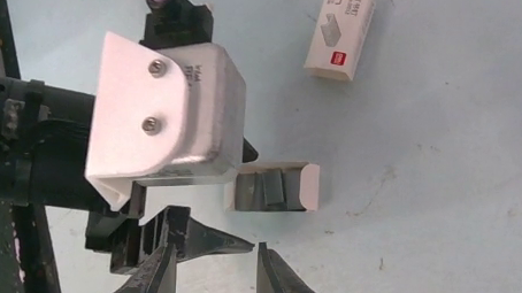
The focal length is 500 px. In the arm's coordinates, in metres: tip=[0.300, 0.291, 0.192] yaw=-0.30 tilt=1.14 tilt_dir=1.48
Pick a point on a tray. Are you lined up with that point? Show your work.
Tray: at (275, 187)
Where the gripper would land if it went straight down: (335, 280)
Offset right in the image ≈ -0.034 m
Offset up in the image ≈ 0.061 m
Image right, in the arm's axes = (cos(yaw), sin(yaw)) = (cos(-0.30), sin(-0.30)) = (0.955, -0.296)
Image up, in the arm's axes = (-sin(yaw), cos(yaw)) = (0.296, 0.955)
Move = offset right × image right + offset up × image up = -0.034 × (0.955, -0.296) + 0.061 × (0.296, 0.955) = (-0.014, 0.068) m
New position = tip + move = (0.300, 0.291) + (-0.014, 0.068) = (0.286, 0.359) m
Length of the move = √((-0.014)² + 0.068²) = 0.069 m
Lined up (within 0.02 m)? 0.069 ≥ 0.02, so no
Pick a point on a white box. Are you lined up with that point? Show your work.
White box: at (337, 35)
Where the gripper would land if it went straight down: (335, 280)
Offset right in the image ≈ 0.013 m
Offset up in the image ≈ 0.153 m
Image right, in the arm's axes = (cos(yaw), sin(yaw)) = (cos(-0.30), sin(-0.30)) = (0.955, -0.296)
Image up, in the arm's axes = (-sin(yaw), cos(yaw)) = (0.296, 0.955)
Move = offset right × image right + offset up × image up = 0.013 × (0.955, -0.296) + 0.153 × (0.296, 0.955) = (0.058, 0.142) m
New position = tip + move = (0.300, 0.291) + (0.058, 0.142) = (0.358, 0.433) m
Length of the move = √(0.058² + 0.142²) = 0.153 m
Lined up (within 0.02 m)? 0.153 ≥ 0.02, so no
